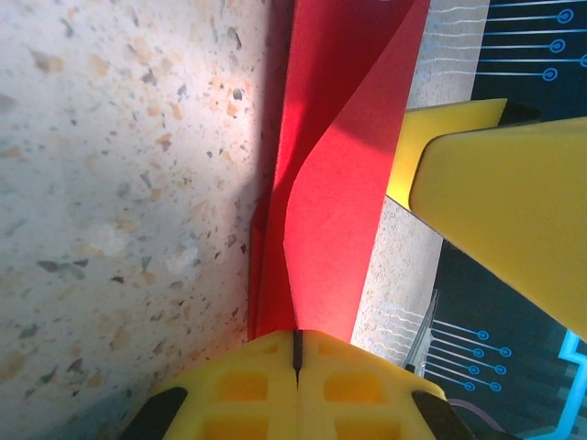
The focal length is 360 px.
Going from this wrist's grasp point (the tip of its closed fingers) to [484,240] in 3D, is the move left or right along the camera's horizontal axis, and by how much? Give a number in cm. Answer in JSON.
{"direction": "right", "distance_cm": 3.1}

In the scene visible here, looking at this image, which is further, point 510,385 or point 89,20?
point 510,385

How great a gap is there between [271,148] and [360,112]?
30 millimetres

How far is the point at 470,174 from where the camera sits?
60 mm

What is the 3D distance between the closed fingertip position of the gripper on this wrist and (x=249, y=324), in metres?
0.015

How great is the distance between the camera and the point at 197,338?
7.9cm

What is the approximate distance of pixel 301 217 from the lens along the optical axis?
0.312 feet

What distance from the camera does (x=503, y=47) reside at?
0.524m

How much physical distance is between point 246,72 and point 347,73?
0.032m

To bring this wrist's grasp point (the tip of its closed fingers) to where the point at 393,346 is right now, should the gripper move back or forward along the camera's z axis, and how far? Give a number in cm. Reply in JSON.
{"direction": "forward", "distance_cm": 23.9}

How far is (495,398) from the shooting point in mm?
636

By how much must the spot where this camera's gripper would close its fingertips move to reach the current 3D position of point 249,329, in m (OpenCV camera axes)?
(-0.013, -0.005, 0.003)

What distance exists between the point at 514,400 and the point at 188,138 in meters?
0.767

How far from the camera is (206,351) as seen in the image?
0.271ft

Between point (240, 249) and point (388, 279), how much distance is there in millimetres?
180

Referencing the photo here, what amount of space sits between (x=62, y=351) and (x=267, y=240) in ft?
0.160

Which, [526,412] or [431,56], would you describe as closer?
[431,56]

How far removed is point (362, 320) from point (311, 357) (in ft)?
0.459

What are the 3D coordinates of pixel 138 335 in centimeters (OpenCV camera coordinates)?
(-2.8, 2.1, 6.4)

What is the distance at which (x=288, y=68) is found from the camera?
8.2 cm

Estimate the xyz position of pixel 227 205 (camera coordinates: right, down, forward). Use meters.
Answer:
(-0.015, -0.003, 0.078)

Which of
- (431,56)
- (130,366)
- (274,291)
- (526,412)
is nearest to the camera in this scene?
(130,366)

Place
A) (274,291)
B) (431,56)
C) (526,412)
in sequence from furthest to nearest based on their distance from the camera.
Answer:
(526,412), (431,56), (274,291)

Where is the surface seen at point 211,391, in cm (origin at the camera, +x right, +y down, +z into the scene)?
(-1.5, 3.1, 6.4)

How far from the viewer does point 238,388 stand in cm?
7.0

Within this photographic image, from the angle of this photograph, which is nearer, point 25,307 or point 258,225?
point 25,307

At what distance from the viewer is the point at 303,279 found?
0.337 ft
